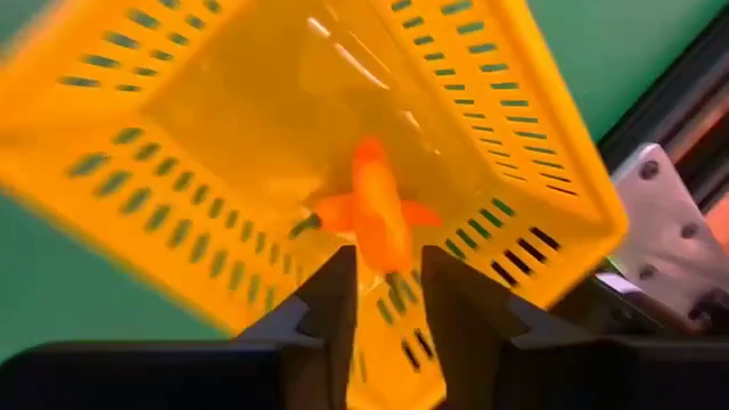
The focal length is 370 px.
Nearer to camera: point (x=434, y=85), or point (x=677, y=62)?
Point (x=434, y=85)
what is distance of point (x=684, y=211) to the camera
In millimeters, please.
182 mm
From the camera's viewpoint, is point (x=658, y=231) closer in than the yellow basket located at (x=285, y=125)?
No
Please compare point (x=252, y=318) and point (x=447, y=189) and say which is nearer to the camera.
Point (x=252, y=318)
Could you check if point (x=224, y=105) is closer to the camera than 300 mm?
Yes
